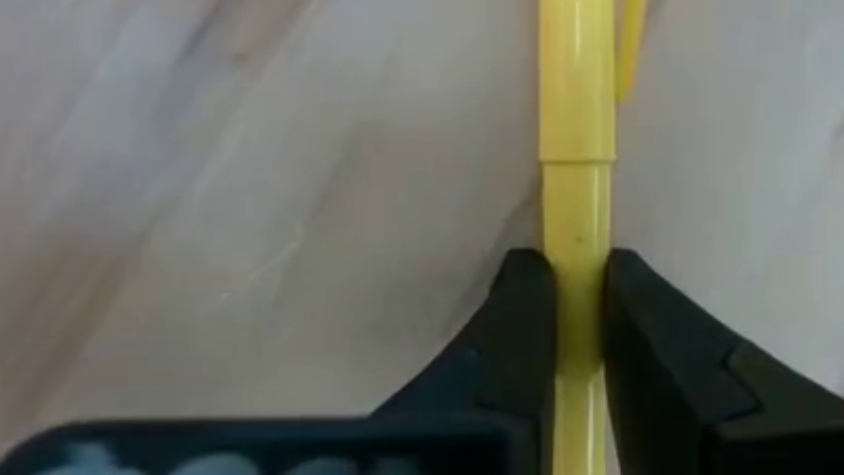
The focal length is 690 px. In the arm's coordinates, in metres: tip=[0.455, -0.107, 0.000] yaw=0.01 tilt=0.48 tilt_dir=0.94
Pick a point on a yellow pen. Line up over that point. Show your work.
Yellow pen: at (583, 191)
Where the gripper would land: (583, 287)
Gap right in the image ≈ -0.005 m
Gap up in the image ≈ 0.015 m
Image right, in the arm's axes = (cos(yaw), sin(yaw)) = (cos(0.01), sin(0.01)) = (1.000, 0.010)
Image up, in the arm's axes = (-sin(yaw), cos(yaw)) = (-0.010, 1.000)
Move = gap right × image right + gap up × image up = -0.005 × (1.000, 0.010) + 0.015 × (-0.010, 1.000) = (-0.005, 0.015) m
New position = tip + move = (0.455, -0.107) + (-0.005, 0.015) = (0.450, -0.092) m
Length of the move = √((-0.005)² + 0.015²) = 0.016 m
Lined up to begin with (within 0.02 m)? 0.016 < 0.02, so yes
